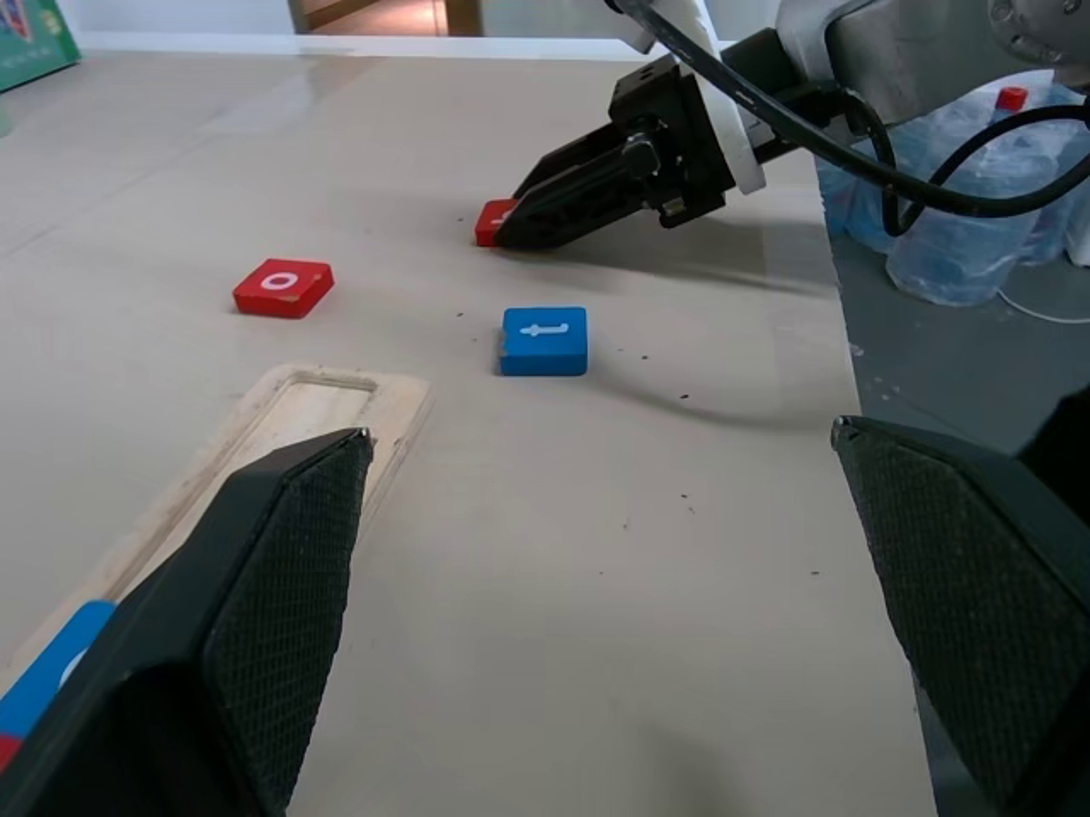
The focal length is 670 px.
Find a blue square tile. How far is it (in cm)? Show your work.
Pixel: (547, 344)
Edges: (503, 341), (588, 341)
Size in pixels = 588 − 503 = 85 px
True size ≈ 3.0 cm
Depth = focal length × true size / size in pixels = 670 × 3.0 / 85 = 23.6 cm
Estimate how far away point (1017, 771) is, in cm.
6.4
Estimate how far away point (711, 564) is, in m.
0.172
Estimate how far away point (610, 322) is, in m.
0.261
